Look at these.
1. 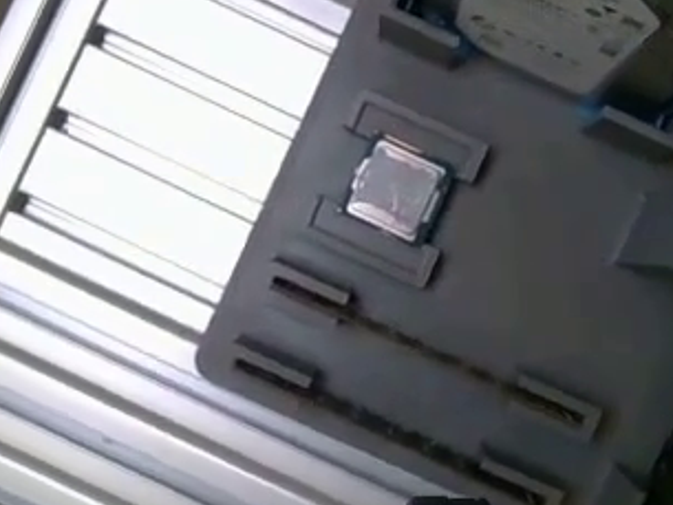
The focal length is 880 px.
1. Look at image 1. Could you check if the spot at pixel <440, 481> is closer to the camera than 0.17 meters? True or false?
false
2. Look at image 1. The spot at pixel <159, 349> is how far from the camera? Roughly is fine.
Depth: 0.38 meters.
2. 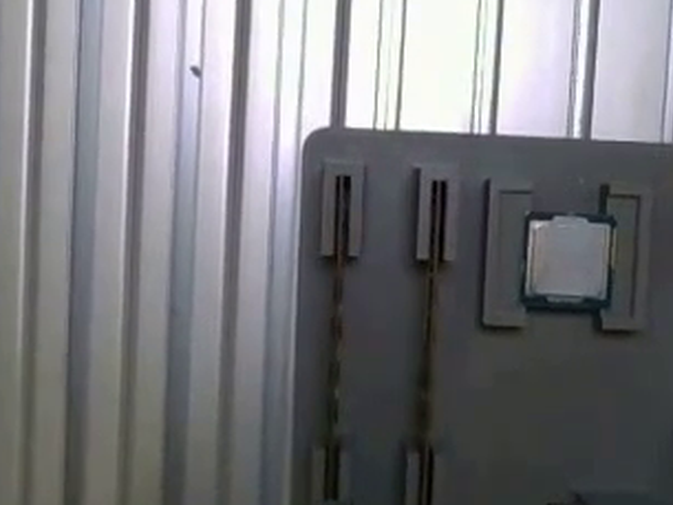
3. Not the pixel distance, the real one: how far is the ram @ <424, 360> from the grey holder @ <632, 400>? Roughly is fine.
Around 0.09 meters, point to point.
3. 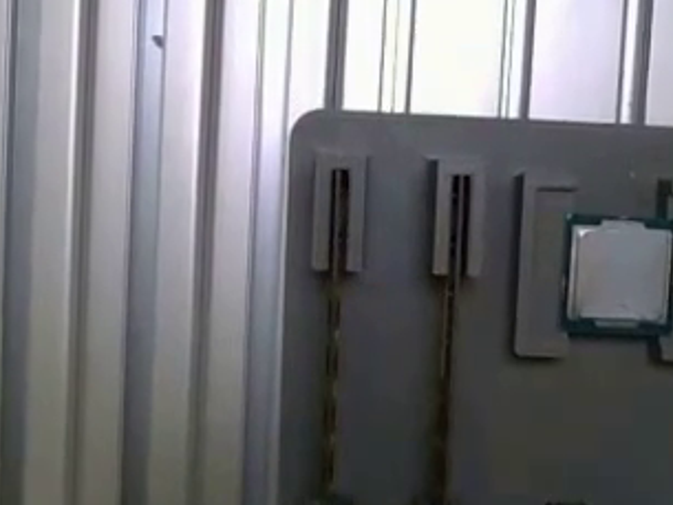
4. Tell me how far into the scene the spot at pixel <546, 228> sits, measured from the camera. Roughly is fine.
I'd say 0.27 meters.
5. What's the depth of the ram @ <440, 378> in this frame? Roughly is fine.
It's roughly 0.28 meters from the lens.
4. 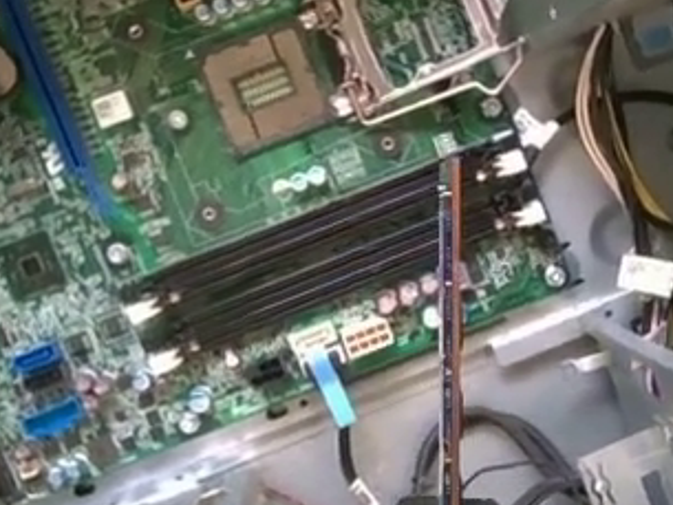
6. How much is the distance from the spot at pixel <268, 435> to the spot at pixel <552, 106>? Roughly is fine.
Around 0.18 meters, point to point.
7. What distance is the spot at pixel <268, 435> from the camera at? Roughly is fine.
Looks like 0.36 meters.
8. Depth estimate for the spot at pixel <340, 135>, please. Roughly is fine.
About 0.34 meters.
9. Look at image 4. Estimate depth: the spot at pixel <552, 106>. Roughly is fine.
0.35 meters from the camera.
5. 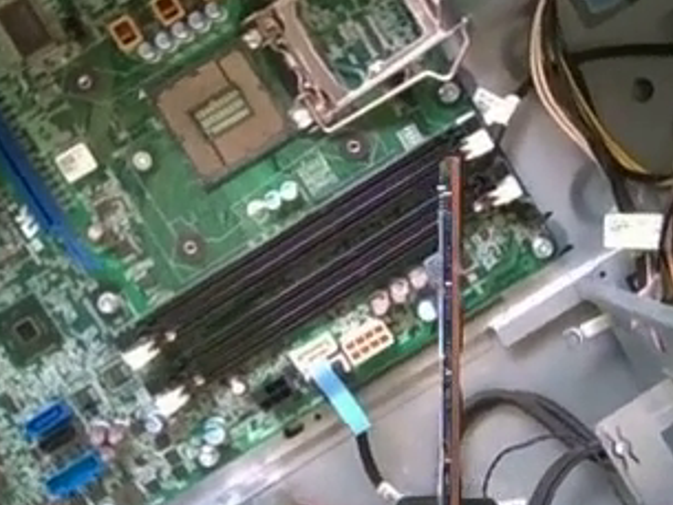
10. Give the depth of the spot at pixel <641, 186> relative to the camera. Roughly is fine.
Looks like 0.35 meters.
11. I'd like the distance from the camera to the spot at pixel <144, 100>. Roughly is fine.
0.34 meters, roughly.
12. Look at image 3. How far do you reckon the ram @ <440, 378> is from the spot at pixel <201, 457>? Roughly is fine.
0.08 meters
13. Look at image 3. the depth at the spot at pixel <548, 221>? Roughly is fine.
About 0.27 meters.
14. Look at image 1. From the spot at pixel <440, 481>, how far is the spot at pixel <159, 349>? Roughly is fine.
That's roughly 0.13 meters.
